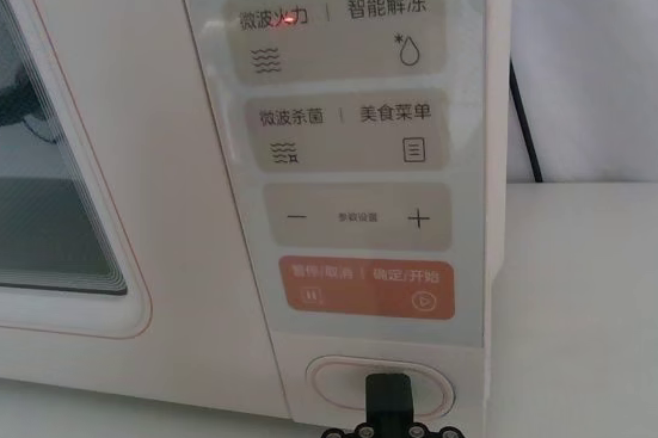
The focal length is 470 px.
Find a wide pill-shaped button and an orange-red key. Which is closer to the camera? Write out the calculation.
Wide pill-shaped button: pixel (337, 387), depth ≈ 18.1 cm
Orange-red key: pixel (367, 289), depth ≈ 15.5 cm
Comparison: 15.5 < 18.1
Closer: orange-red key
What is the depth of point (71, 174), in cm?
17.0
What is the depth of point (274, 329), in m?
0.174
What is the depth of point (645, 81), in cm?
36.6
